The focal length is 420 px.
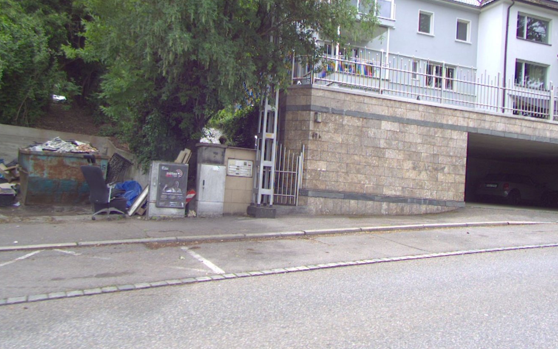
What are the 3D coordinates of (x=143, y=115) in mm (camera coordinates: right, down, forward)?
(-3472, -1444, 10454)

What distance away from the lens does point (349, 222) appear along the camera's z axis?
960 cm

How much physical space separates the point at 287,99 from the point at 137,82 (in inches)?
167

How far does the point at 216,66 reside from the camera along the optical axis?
752 centimetres

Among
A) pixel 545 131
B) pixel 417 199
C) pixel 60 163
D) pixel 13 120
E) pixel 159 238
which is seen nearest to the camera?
pixel 159 238

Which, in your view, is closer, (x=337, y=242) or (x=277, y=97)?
(x=337, y=242)

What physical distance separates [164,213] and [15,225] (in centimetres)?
283

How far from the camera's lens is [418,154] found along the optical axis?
1263 centimetres

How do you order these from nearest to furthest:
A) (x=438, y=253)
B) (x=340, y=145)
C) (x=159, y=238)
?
(x=159, y=238) → (x=438, y=253) → (x=340, y=145)

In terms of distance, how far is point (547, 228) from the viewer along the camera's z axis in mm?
10968

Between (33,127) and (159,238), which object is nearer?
(159,238)

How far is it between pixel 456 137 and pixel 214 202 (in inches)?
312

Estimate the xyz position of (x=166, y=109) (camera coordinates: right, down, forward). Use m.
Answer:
(-2.81, -1.56, 10.24)

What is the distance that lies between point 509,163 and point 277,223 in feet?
64.8

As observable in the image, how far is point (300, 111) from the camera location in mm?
11374

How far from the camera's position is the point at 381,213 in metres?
11.4

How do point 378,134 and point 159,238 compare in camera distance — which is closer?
point 159,238

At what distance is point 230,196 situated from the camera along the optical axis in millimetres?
10002

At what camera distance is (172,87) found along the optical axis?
10355mm

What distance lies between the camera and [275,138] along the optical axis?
466 inches

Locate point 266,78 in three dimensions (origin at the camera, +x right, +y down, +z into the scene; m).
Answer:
(-0.29, -2.05, 9.26)

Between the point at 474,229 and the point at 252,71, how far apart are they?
20.2ft

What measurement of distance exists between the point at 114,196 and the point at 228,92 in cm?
338
